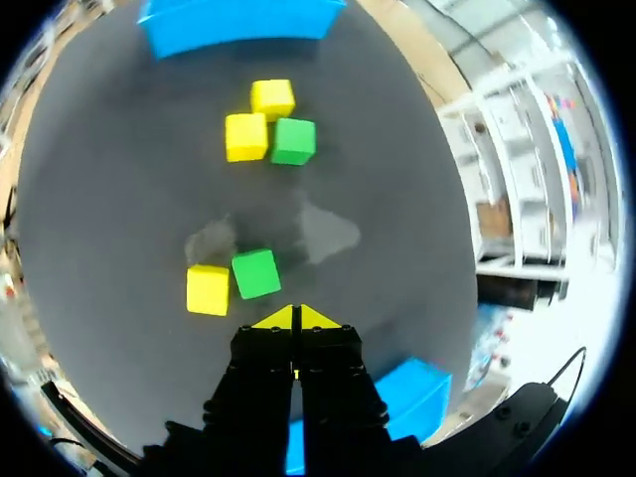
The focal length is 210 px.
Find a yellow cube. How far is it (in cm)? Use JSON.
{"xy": [208, 288], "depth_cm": 13.3}
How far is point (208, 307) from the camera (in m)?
0.13
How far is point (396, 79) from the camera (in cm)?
21.7
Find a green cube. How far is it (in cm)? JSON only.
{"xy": [256, 274], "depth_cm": 14.0}
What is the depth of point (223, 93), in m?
0.16
